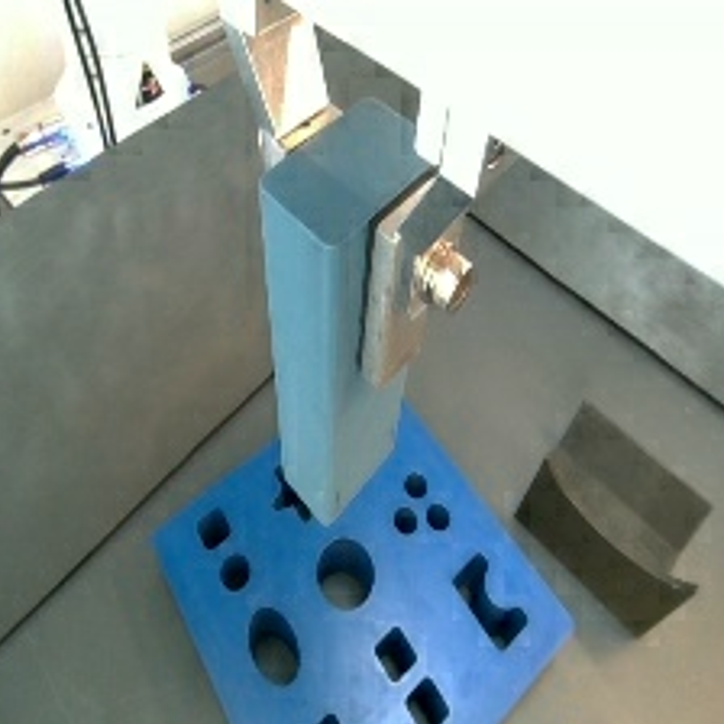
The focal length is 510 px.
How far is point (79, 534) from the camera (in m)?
0.423
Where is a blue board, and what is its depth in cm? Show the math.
Position in the image: (357, 664)
Edge pixels: (229, 719), (494, 517)
Apparent span = sqrt((494 - 229)^2 + (719 - 517)^2) = 333 px
Physical span: about 22.7 cm
Distance = focal length * physical span / apparent span = 510 * 22.7 / 333 = 34.8 cm
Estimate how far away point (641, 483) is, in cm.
44.2
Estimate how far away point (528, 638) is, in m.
0.357
